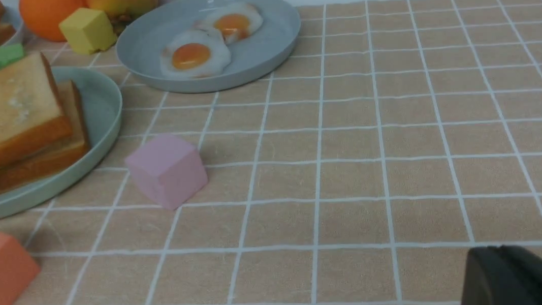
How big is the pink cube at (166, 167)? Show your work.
Real size ≈ 4.8 cm
Edges: (146, 142), (190, 197)
Size in the image = √((190 - 146)² + (197 - 142)²) = 70 px
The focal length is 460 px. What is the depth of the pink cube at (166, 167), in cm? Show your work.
Distance = focal length · real size / size in the image = 460 · 4.8 / 70 = 31.5 cm
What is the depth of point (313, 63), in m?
0.45
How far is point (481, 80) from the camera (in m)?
0.40
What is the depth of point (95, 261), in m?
0.29
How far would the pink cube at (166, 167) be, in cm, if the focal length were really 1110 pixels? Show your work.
Distance = focal length · real size / size in the image = 1110 · 4.8 / 70 = 76.1 cm
